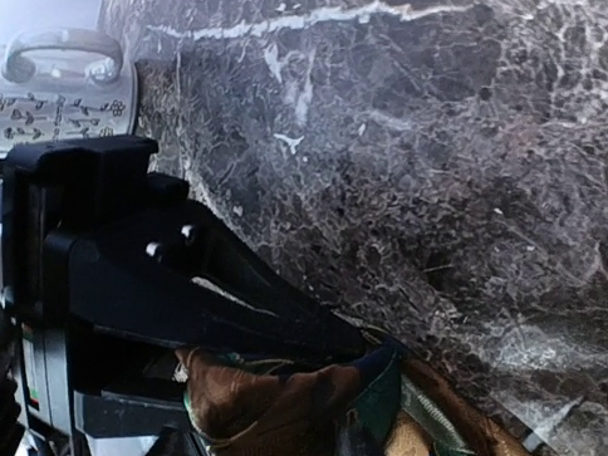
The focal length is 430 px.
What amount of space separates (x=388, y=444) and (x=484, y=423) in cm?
2.5

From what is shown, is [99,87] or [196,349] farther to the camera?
[99,87]

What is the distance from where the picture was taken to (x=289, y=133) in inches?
6.16

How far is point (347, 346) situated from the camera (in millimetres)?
111

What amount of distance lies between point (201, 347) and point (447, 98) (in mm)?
87

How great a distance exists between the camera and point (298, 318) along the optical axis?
0.116 meters

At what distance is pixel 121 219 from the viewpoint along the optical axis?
0.398 feet

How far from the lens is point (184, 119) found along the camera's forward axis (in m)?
0.237

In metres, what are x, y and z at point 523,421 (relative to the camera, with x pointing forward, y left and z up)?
(0.086, -0.053, -0.045)

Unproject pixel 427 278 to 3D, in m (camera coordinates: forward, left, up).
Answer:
(0.110, -0.033, -0.013)

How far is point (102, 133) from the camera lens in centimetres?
29.8

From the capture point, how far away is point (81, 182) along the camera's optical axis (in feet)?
0.358

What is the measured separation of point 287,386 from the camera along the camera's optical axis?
0.091m

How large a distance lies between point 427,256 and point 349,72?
0.206ft

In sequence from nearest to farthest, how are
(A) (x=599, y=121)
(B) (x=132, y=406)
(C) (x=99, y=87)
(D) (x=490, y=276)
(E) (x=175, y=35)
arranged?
(A) (x=599, y=121)
(D) (x=490, y=276)
(B) (x=132, y=406)
(E) (x=175, y=35)
(C) (x=99, y=87)

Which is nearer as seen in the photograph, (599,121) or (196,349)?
(599,121)

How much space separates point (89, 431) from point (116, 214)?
71mm

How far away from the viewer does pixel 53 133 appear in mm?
276

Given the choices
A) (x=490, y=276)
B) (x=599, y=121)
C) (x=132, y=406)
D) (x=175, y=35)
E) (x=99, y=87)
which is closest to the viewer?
(x=599, y=121)

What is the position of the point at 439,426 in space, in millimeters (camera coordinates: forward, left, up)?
(94, -34, -48)

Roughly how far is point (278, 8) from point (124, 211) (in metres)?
0.102

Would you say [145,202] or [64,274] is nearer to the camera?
[64,274]

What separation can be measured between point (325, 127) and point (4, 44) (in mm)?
258
